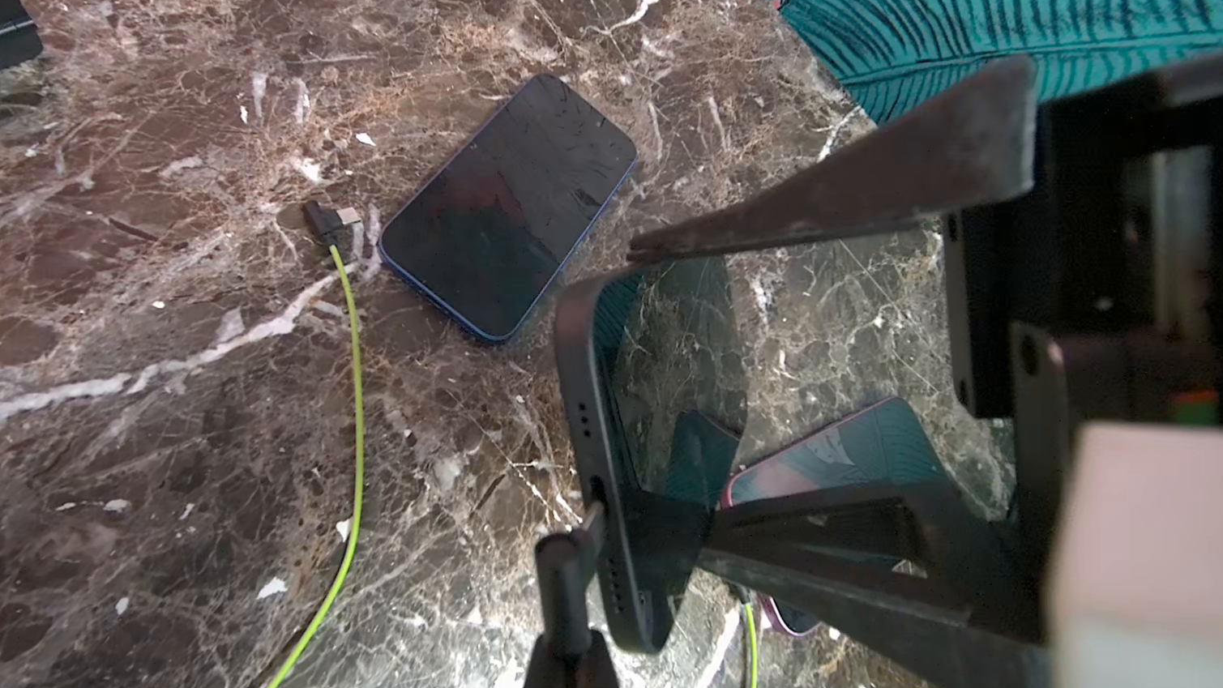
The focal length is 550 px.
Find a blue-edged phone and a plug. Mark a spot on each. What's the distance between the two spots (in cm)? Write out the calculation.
Blue-edged phone: at (489, 228), depth ≈ 25.5 cm
Plug: at (332, 221), depth ≈ 23.0 cm
Difference in the image plane ≈ 6.2 cm
Depth difference = 25.5 - 23.0 = 2.5 cm
Straight-line distance = sqrt(difference in the image plane^2 + depth difference^2) = sqrt(6.2^2 + 2.5^2) = 6.7 cm
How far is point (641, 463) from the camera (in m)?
0.10
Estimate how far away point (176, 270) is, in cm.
20.6
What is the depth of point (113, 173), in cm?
20.9
